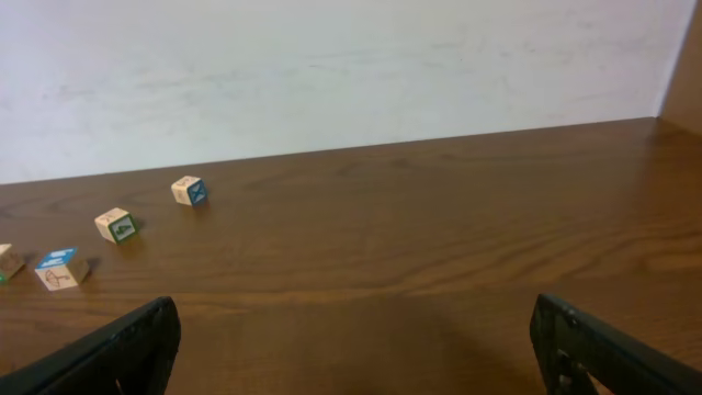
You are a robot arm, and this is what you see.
**Would a robot that believes the block at pixel 61,269 is further right than the blue-faced cube at pixel 189,188 in this view be mistaken?**
yes

**In the camera image, is it false that the block at pixel 61,269 isn't on the blue-faced cube at pixel 189,188's right?**
no

